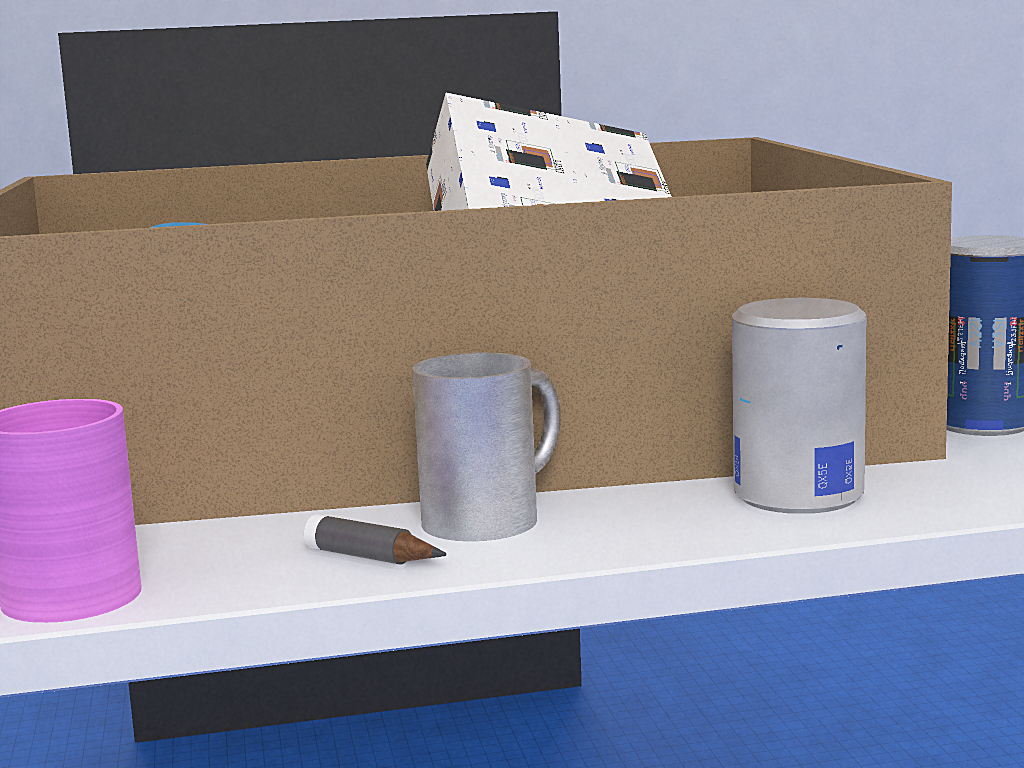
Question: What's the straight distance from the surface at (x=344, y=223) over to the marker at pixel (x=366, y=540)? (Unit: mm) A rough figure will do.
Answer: approximately 184 millimetres

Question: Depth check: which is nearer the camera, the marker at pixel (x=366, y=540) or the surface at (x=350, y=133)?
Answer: the marker at pixel (x=366, y=540)

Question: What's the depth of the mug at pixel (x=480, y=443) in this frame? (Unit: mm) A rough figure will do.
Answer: approximately 819 millimetres

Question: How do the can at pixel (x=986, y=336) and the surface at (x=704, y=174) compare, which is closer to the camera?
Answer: the can at pixel (x=986, y=336)

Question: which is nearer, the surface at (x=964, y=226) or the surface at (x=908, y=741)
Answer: the surface at (x=908, y=741)

